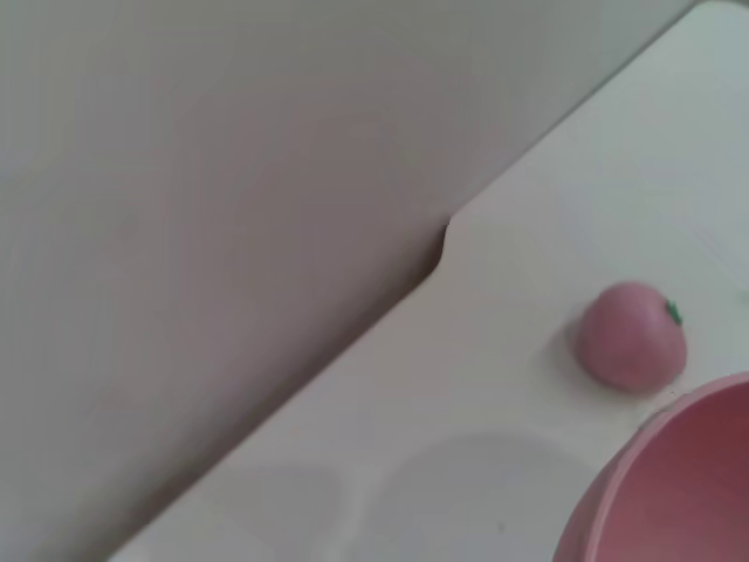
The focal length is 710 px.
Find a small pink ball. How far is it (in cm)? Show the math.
Pixel: (630, 344)
Endpoints: (592, 304), (675, 377)
Size in pixels = sqrt((675 - 592)**2 + (377 - 304)**2) = 111 px
Actual size ~ 6.1 cm
Distance from the camera = focal length * actual size / size in pixels = 710 * 6.1 / 111 = 39.0 cm
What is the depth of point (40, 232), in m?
0.257
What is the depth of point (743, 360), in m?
0.438
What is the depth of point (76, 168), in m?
0.253
